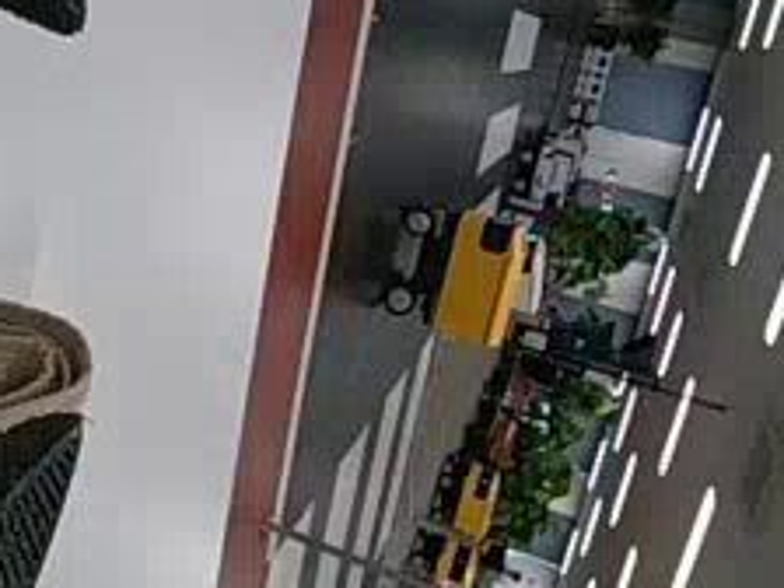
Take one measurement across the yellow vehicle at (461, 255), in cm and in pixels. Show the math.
Real size ~ 72.2 cm
Edge pixels: (443, 330), (472, 211)
Size in pixels = sqrt((472 - 443)**2 + (330 - 211)**2) = 122 px
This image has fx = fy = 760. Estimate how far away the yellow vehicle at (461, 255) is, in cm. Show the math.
Depth = focal length * real size / size in pixels = 760 * 72.2 / 122 = 449.8 cm
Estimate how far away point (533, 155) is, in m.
10.152
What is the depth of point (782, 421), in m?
5.409
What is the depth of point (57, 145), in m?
0.329
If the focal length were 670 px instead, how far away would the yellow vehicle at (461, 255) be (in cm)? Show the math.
Depth = focal length * real size / size in pixels = 670 * 72.2 / 122 = 396.5 cm
